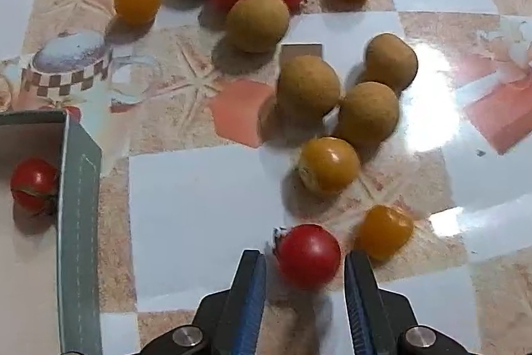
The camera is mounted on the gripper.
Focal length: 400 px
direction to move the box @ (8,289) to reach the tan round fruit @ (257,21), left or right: right
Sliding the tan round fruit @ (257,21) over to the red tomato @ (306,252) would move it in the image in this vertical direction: down.
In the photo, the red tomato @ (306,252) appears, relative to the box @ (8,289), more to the right.
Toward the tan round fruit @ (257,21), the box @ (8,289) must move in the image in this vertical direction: up.
